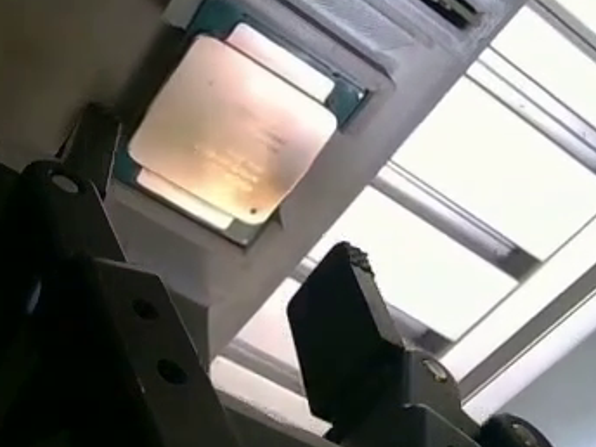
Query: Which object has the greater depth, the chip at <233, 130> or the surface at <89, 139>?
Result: The chip at <233, 130>
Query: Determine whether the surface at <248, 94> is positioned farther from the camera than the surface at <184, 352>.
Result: Yes
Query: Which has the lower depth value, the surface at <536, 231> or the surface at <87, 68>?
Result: The surface at <87, 68>
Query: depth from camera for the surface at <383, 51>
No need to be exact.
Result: Around 18 cm
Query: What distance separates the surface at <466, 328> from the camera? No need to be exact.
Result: Around 24 cm
